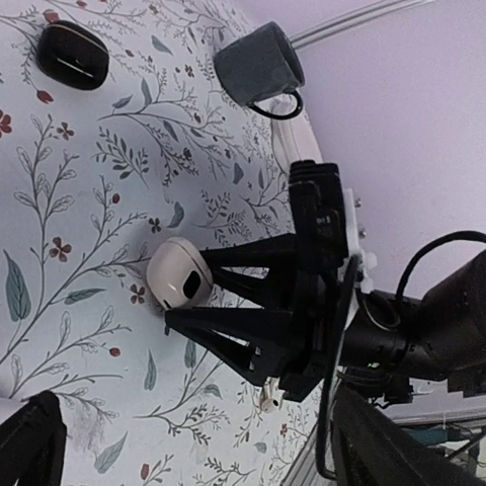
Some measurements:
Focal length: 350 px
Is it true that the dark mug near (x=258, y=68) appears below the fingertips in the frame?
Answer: No
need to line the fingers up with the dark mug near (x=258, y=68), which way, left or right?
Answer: Right
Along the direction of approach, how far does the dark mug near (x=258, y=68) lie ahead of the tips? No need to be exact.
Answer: Around 0.35 m
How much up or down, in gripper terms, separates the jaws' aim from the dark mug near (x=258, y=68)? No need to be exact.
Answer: 0.11 m up
